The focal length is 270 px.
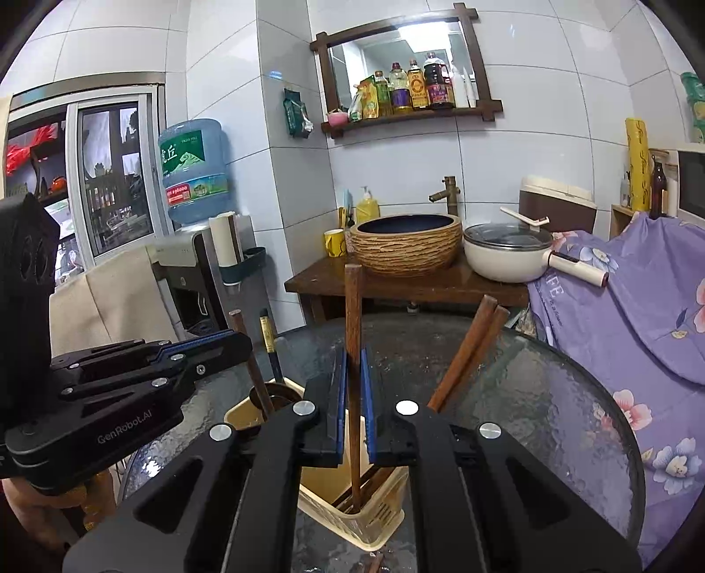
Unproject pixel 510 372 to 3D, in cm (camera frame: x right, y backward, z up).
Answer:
(26.7, -38.4, -14.9)

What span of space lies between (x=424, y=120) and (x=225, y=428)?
3.877 feet

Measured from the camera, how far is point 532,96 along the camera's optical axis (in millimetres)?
698

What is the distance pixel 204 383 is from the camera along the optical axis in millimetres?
468

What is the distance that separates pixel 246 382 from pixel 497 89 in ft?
4.174

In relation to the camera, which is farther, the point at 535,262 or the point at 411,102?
the point at 411,102

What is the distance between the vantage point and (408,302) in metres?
0.851

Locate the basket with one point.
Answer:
[384, 520]

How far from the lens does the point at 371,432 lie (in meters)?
0.074

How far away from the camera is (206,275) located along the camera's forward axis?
0.824 meters

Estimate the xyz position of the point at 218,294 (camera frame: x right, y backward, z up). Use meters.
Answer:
(-0.471, -0.875, -0.034)

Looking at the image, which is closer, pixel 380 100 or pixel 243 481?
pixel 243 481

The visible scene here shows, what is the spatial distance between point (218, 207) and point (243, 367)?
659mm

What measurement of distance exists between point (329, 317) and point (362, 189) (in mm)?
596

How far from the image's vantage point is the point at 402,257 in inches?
30.47

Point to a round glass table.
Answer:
[551,397]

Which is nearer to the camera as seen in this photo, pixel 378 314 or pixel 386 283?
pixel 378 314

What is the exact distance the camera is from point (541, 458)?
223mm

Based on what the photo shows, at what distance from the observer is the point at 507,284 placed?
677 millimetres
